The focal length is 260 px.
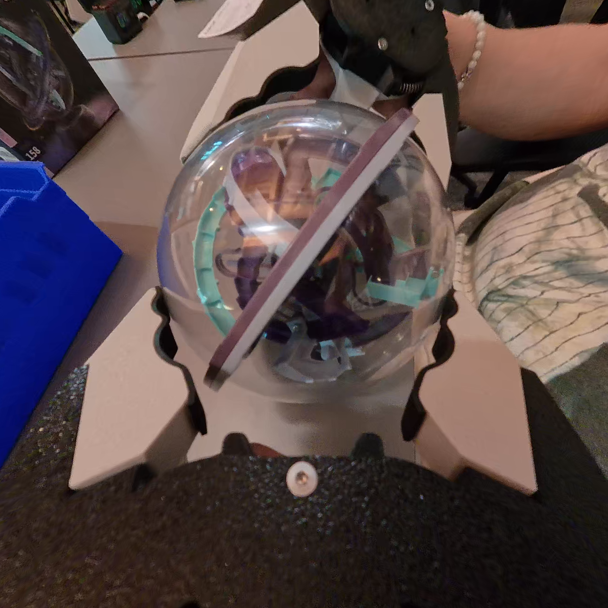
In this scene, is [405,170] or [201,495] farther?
[405,170]

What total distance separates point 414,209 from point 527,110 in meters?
0.279

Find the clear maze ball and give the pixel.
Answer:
(306,243)

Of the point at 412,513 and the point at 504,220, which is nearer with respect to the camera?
the point at 412,513

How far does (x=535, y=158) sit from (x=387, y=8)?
295mm

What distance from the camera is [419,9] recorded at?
0.146 m

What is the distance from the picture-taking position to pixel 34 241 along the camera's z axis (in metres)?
0.202

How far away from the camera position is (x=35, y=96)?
0.326m

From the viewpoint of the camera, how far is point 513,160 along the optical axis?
32.0 centimetres

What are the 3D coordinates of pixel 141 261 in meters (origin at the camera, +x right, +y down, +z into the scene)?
(-0.178, -0.046, 0.280)

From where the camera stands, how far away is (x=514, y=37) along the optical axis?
0.227 m

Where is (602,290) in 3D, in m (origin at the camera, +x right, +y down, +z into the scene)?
(0.189, -0.009, 0.161)

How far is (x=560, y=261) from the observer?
0.177m

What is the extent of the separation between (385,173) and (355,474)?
0.098m

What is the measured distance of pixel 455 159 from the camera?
13.30 inches

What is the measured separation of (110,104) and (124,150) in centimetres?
11.0

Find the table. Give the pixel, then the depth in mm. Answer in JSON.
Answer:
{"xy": [131, 108], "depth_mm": 421}

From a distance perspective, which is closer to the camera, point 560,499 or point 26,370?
point 560,499

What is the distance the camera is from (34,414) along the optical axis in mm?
223
